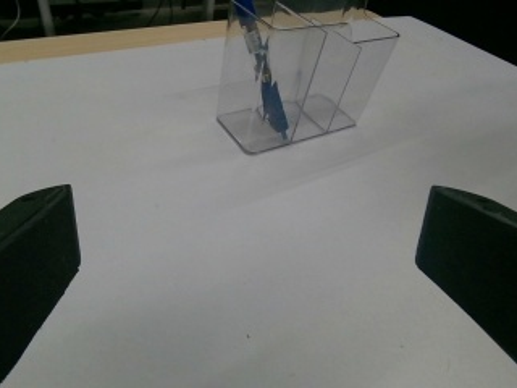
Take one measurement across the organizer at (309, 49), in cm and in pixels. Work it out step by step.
Physical span ≈ 13.1 cm
Edge pixels: (222, 76), (378, 76)
Apparent span = 378 − 222 = 156 px
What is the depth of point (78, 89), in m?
0.32
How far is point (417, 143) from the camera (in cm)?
32.6
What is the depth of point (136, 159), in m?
0.27
